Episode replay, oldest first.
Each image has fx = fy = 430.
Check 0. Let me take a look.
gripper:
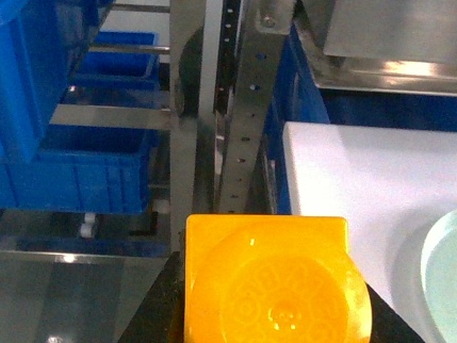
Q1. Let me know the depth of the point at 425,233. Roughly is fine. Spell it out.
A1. Thirty-nine centimetres.

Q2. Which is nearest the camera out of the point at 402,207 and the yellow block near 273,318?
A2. The yellow block near 273,318.

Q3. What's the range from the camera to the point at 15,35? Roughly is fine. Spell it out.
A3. Thirty-seven centimetres.

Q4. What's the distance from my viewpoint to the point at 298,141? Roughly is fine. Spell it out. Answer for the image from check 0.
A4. Forty-five centimetres.

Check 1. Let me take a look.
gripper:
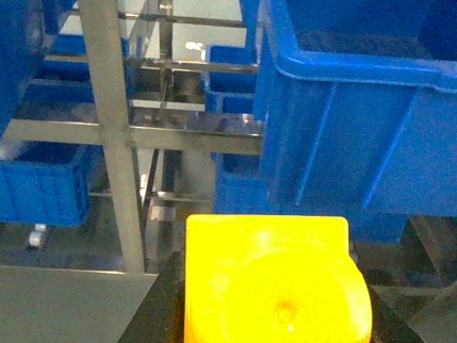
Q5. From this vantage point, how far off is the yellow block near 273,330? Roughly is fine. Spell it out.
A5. Seven centimetres.

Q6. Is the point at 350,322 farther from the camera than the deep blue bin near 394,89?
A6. No.

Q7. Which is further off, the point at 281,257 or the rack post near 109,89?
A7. The rack post near 109,89.

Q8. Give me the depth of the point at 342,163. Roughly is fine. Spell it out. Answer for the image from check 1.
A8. Forty centimetres.

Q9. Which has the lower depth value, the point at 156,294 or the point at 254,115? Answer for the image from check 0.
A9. The point at 156,294.

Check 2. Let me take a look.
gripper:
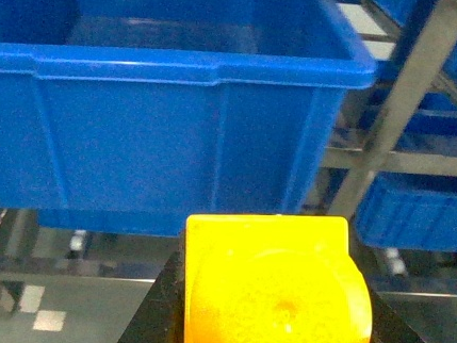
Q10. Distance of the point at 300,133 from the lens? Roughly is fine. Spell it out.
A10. Thirty-four centimetres.

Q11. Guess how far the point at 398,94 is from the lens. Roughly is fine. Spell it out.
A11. Forty-seven centimetres.

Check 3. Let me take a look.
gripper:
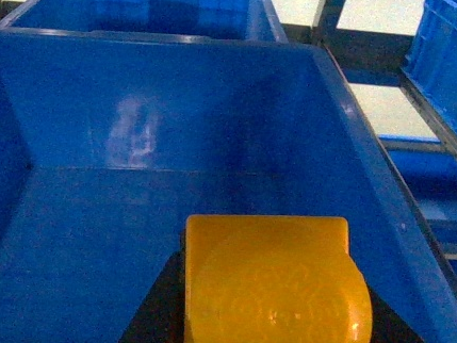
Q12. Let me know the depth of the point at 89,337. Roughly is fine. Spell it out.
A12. Thirty-six centimetres.

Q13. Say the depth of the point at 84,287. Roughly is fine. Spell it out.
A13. Thirty-nine centimetres.

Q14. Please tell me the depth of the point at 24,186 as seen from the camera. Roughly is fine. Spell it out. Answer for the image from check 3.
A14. Forty-nine centimetres.

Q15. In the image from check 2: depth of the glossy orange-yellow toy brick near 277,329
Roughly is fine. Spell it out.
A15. Six centimetres.

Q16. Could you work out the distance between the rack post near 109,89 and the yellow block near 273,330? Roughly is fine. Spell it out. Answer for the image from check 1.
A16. Forty-six centimetres.

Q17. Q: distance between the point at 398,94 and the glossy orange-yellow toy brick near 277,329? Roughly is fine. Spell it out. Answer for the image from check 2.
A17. Forty-six centimetres.

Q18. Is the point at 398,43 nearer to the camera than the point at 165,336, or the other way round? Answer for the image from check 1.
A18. The point at 165,336.

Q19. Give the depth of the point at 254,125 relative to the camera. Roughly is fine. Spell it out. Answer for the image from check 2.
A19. Thirty-three centimetres.

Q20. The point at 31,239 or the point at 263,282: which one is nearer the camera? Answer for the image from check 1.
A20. The point at 263,282.

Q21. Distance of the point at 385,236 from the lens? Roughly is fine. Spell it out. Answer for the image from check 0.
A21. Thirty-eight centimetres.

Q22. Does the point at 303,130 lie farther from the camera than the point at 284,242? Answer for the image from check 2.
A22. Yes.

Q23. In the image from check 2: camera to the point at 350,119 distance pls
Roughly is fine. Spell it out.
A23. Fifty-four centimetres.

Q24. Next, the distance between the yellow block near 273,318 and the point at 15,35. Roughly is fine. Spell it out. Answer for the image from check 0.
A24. Thirty-eight centimetres.

